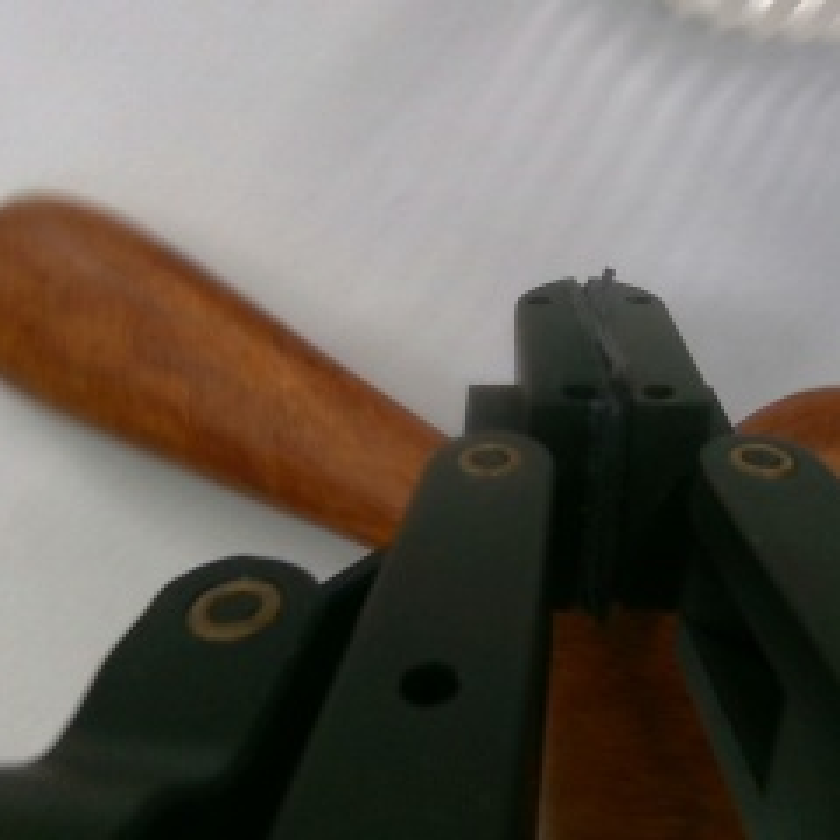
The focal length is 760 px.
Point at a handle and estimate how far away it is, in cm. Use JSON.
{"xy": [85, 313], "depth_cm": 10.5}
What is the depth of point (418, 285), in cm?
12.5
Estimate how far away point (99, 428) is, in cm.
11.8
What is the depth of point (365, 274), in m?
0.125
